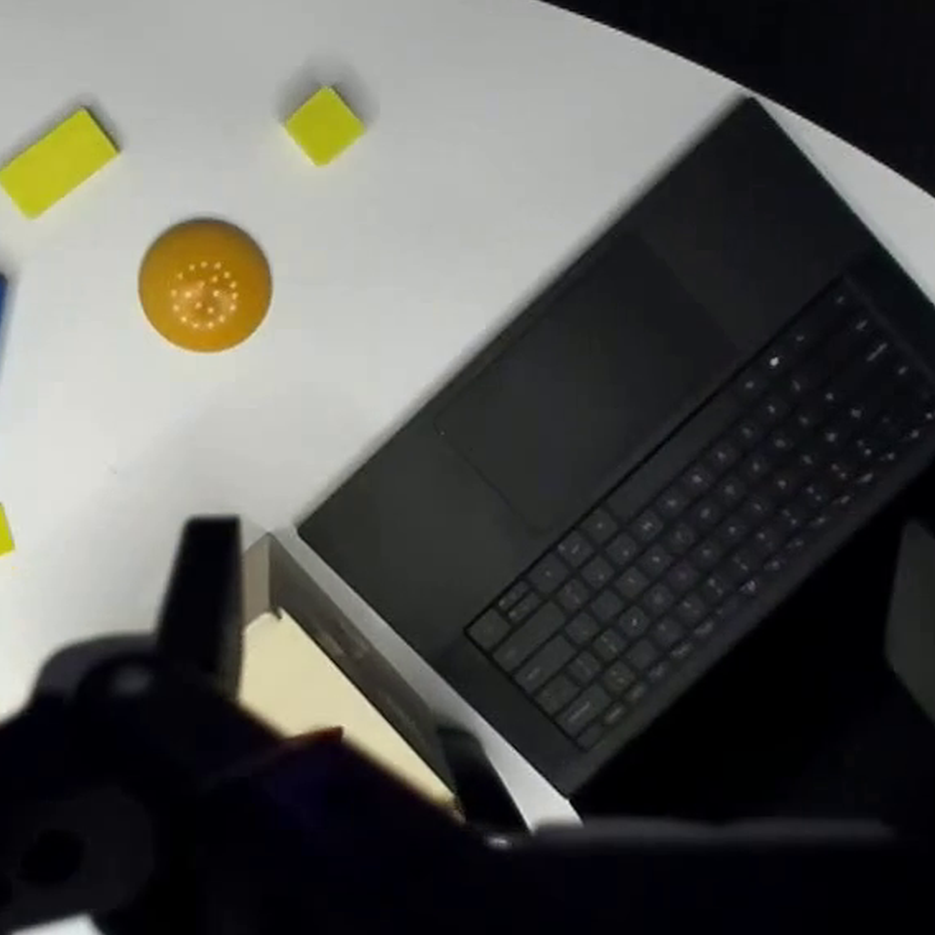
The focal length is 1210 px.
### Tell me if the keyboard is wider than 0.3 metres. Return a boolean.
false

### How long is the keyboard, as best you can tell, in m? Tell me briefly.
Maybe 0.284 metres.

